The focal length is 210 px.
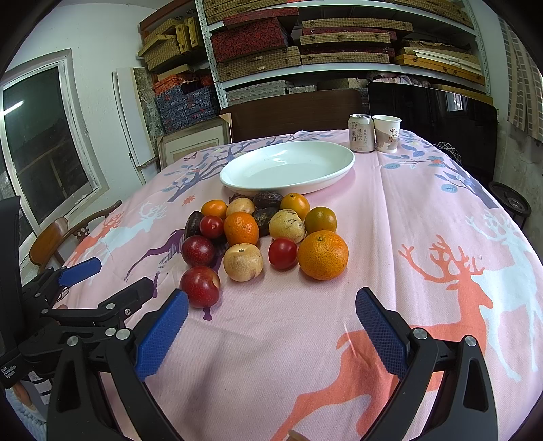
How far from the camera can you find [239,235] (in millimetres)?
226

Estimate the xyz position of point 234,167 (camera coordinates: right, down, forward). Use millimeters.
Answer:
(-83, -138, 431)

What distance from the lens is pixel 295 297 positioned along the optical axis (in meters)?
0.184

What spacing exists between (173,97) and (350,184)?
162.2cm

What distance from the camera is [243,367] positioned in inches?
5.29

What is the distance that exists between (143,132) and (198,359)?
171.5cm

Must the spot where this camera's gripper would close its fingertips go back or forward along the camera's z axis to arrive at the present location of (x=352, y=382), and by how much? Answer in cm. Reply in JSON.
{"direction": "back", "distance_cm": 2.1}

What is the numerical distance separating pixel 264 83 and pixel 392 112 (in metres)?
0.800

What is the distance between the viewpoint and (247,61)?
961mm

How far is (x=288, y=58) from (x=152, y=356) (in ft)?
4.533

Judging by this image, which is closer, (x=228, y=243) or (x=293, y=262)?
(x=293, y=262)

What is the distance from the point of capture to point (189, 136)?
129.5 centimetres

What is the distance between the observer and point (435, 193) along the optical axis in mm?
248

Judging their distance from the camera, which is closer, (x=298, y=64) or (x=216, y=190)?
(x=216, y=190)

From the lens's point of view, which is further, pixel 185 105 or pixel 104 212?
pixel 185 105

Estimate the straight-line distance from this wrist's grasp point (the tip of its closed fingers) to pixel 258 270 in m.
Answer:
0.071

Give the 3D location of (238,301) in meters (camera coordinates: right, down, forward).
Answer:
(-0.034, 0.068, 0.194)

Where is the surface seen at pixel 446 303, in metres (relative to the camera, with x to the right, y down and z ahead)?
(0.154, 0.064, 0.130)

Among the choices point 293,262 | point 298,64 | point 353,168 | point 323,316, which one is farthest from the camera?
point 298,64

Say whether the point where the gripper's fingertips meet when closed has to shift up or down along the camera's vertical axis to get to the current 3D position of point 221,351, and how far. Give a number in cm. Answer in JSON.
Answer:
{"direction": "down", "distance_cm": 6.2}

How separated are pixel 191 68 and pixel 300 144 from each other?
1.606m

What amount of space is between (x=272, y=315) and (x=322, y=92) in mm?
1255

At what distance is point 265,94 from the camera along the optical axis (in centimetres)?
113.7

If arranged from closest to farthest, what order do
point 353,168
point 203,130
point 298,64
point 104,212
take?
1. point 353,168
2. point 104,212
3. point 298,64
4. point 203,130

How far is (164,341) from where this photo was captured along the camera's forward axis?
7.7 cm

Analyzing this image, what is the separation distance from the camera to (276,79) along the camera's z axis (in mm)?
1101

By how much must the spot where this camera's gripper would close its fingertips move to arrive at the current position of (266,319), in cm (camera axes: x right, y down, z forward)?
(-0.7, 3.9, 4.1)
